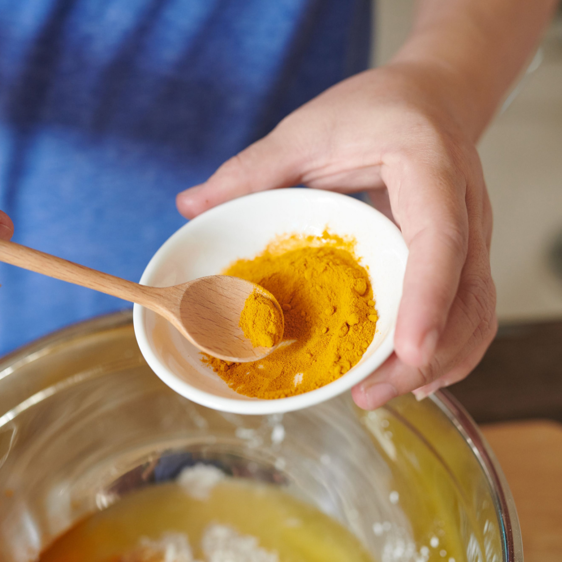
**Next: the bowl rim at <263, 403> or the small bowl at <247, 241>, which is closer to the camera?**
bowl rim

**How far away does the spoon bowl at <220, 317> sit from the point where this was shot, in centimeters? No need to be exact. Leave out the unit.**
27

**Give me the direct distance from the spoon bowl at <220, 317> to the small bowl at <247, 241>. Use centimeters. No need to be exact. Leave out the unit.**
4

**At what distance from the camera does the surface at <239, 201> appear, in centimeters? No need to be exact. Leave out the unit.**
28

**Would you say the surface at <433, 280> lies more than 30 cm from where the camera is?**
Nope

